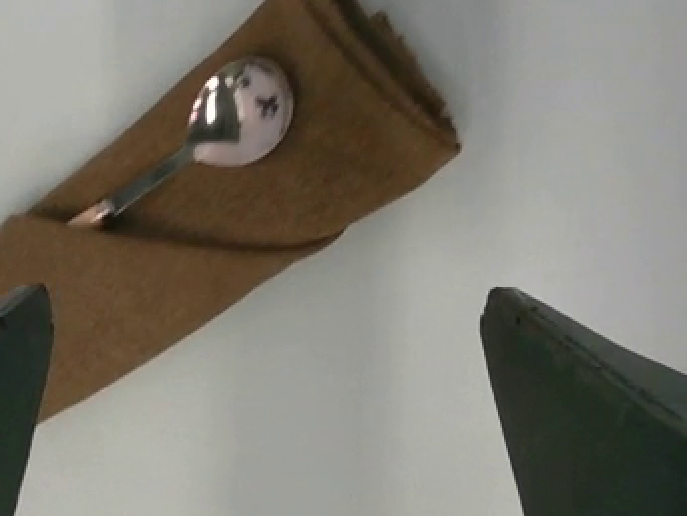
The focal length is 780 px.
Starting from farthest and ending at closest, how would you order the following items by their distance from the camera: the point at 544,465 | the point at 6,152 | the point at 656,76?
the point at 6,152 → the point at 656,76 → the point at 544,465

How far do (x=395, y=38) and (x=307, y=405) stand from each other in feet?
0.532

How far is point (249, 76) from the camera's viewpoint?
0.286 m

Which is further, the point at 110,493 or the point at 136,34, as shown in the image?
the point at 110,493

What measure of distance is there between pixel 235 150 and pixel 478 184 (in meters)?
0.098

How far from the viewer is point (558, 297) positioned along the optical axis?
1.054 ft

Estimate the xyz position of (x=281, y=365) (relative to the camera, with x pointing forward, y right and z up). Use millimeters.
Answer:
(348, -27, -46)

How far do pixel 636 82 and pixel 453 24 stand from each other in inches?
2.84

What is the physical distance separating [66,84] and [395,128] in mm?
154

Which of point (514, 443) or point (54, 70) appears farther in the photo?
point (54, 70)

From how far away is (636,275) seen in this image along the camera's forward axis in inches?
12.39

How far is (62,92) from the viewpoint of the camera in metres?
0.338

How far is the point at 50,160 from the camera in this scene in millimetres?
347

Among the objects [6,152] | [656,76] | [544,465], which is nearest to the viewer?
[544,465]

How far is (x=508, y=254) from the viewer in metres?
0.321

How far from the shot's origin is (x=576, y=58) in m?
0.301

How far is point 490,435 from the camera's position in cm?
33.7

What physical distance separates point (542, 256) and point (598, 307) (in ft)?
0.097

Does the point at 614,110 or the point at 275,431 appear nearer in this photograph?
the point at 614,110

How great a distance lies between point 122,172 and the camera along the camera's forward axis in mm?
317

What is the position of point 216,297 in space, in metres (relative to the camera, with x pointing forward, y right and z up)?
(0.328, -0.053, -0.015)

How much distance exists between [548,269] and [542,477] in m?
0.205

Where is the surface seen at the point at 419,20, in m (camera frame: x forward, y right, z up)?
(0.306, 0.030, 0.095)
